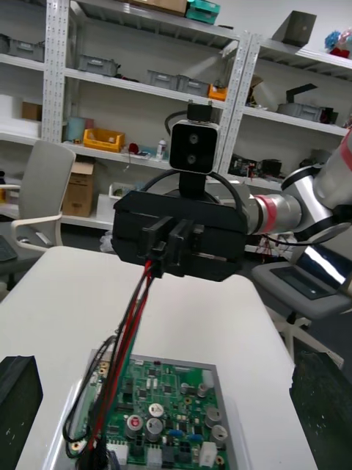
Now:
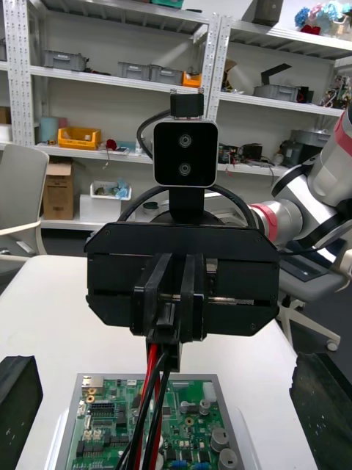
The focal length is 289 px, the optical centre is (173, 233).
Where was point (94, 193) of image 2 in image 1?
[113, 194]
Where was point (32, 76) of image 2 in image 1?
[66, 77]
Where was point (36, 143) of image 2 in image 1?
[62, 141]
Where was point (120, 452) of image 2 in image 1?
[125, 416]
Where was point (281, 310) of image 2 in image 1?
[285, 325]
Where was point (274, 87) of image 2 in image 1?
[298, 106]
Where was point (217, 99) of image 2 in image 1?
[240, 113]
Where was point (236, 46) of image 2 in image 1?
[264, 63]
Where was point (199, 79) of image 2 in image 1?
[225, 93]
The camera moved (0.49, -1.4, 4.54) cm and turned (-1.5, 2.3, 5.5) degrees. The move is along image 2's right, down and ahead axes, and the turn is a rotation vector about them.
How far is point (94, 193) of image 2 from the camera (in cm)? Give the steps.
In image 1: (113, 194)
Lens distortion: small
Corrected for the turn = (113, 194) rotated by (1.5, -2.3, -5.5) degrees = (97, 192)
Disparity in x = 97 - 94 = 3 px, too small to triangulate
Estimated depth ≈ 261.4 cm
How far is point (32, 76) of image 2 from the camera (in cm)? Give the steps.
In image 1: (66, 77)
Lens distortion: small
Corrected for the turn = (66, 77) rotated by (1.5, -2.3, -5.5) degrees = (36, 76)
Disparity in x = 36 - 32 = 4 px, too small to triangulate
Estimated depth ≈ 212.4 cm
